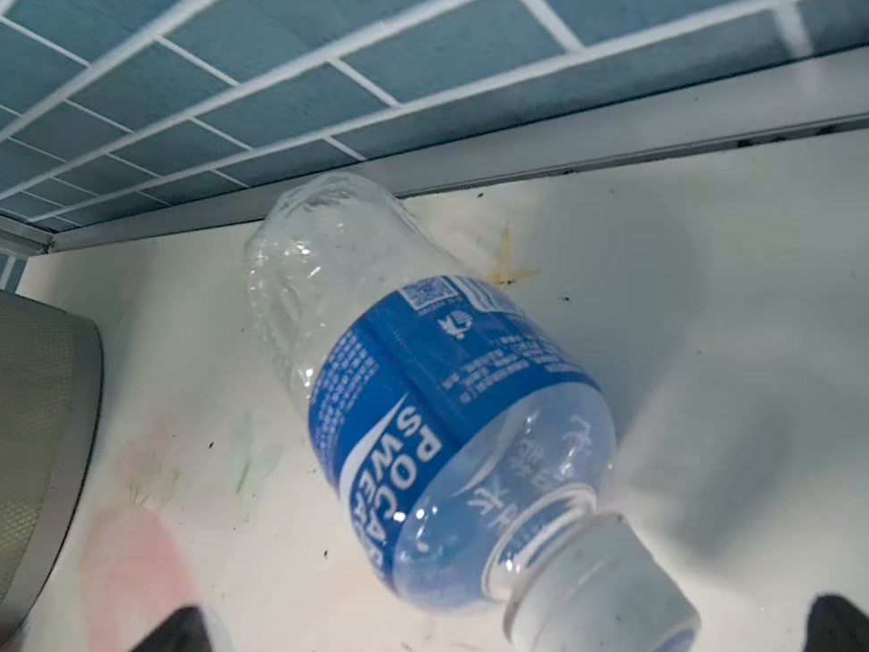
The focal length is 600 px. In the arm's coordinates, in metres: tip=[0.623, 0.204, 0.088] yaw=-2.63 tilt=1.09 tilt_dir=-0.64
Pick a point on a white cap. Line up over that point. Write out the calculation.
White cap: pixel (602, 622)
Where the gripper would land: (553, 632)
Gap right in the image ≈ 0.008 m
Gap up in the image ≈ 0.001 m
Image right, in the arm's axes = (cos(yaw), sin(yaw)) = (cos(-2.63), sin(-2.63)) = (-0.872, -0.490)
Image up, in the arm's axes = (-sin(yaw), cos(yaw)) = (0.490, -0.872)
Move = gap right × image right + gap up × image up = 0.008 × (-0.872, -0.490) + 0.001 × (0.490, -0.872) = (-0.006, -0.005) m
Target = tip + move = (0.623, 0.204) + (-0.006, -0.005) = (0.617, 0.199) m
Distance to move = √((-0.006)² + (-0.005)²) = 0.008 m
Lined up before the move (within 0.02 m)? 0.008 < 0.02, so yes
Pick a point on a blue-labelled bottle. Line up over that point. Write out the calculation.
Blue-labelled bottle: pixel (459, 421)
Where the gripper would land: (553, 632)
Gap right in the image ≈ -0.010 m
Gap up in the image ≈ 0.033 m
Image right, in the arm's axes = (cos(yaw), sin(yaw)) = (cos(-2.63), sin(-2.63)) = (-0.872, -0.490)
Image up, in the arm's axes = (-sin(yaw), cos(yaw)) = (0.490, -0.872)
Move = gap right × image right + gap up × image up = -0.010 × (-0.872, -0.490) + 0.033 × (0.490, -0.872) = (0.025, -0.024) m
Target = tip + move = (0.623, 0.204) + (0.025, -0.024) = (0.648, 0.180) m
Distance to move = √(0.025² + (-0.024)²) = 0.035 m
Lined up before the move (within 0.02 m)? 0.035 ≥ 0.02, so no
